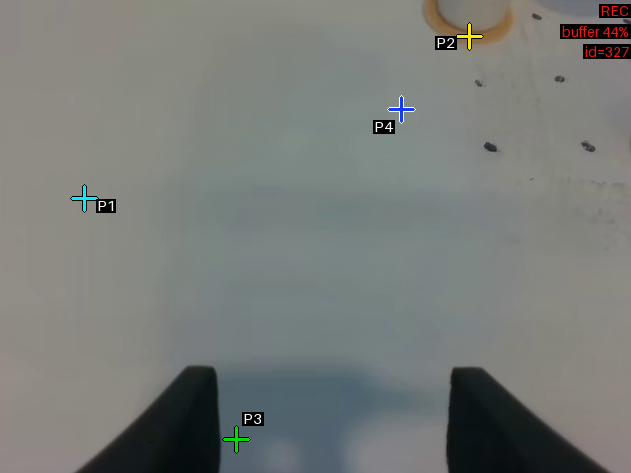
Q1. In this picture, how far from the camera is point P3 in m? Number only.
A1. 0.298

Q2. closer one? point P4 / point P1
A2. point P1

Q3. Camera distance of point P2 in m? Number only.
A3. 0.472

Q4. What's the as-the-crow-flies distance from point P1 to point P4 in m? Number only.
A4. 0.214

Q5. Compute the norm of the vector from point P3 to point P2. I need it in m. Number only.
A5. 0.342

